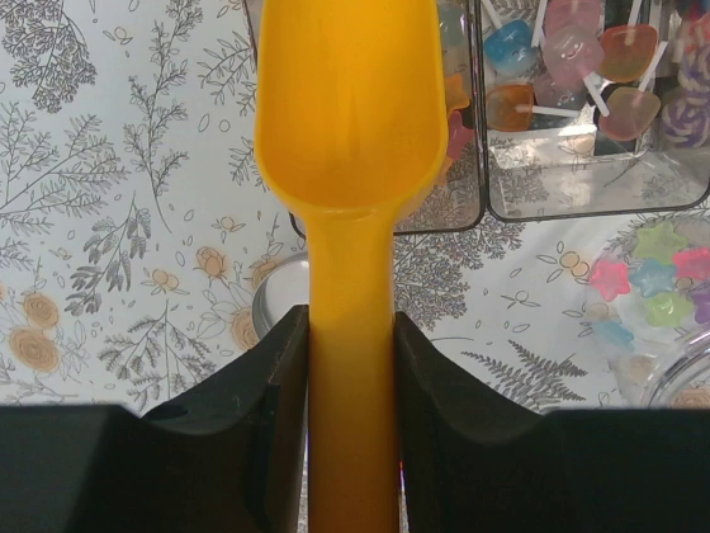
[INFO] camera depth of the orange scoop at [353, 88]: 6.2 inches
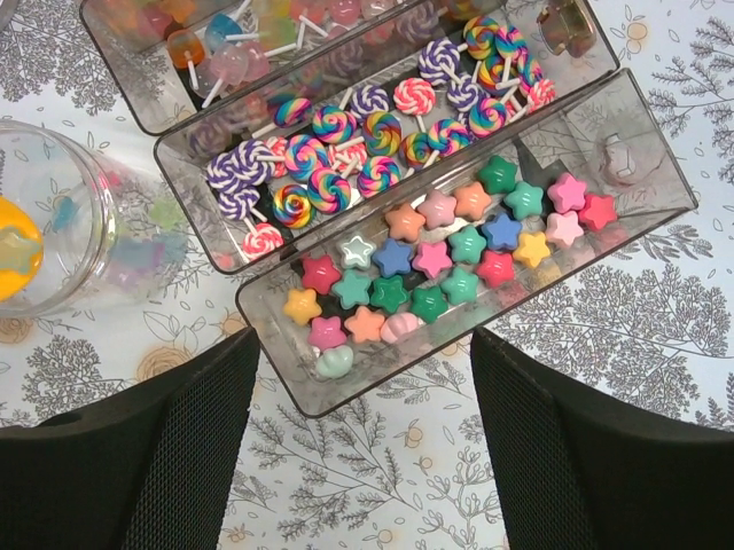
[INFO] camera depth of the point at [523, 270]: 10.9 inches
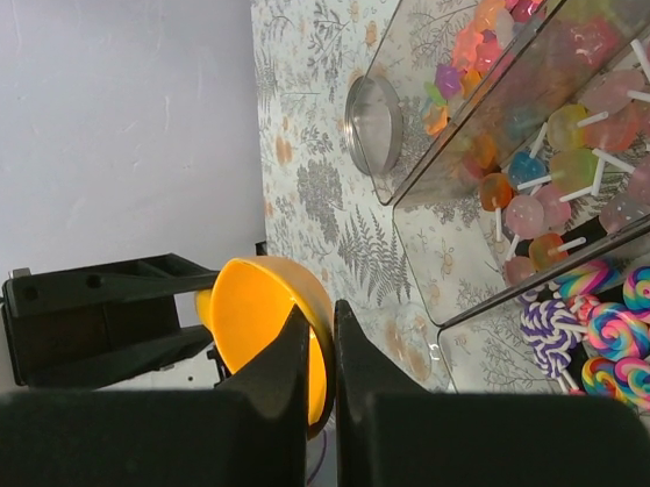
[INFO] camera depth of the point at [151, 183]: 31.4 inches
